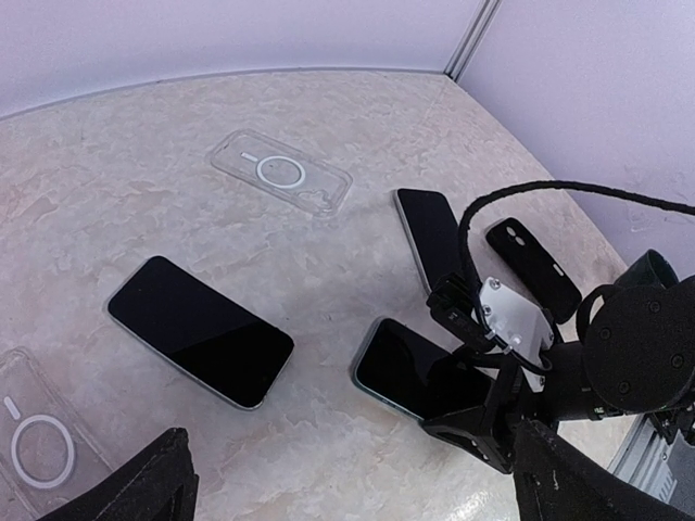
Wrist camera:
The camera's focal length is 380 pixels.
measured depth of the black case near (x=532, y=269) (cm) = 44
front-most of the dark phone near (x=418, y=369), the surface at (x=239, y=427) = surface at (x=239, y=427)
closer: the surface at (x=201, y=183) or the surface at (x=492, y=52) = surface at (x=201, y=183)
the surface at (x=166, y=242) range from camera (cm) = 32
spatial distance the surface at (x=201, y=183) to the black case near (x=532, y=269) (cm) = 40
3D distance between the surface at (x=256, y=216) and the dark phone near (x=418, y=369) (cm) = 21
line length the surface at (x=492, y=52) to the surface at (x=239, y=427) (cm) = 86
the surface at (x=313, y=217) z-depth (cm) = 39
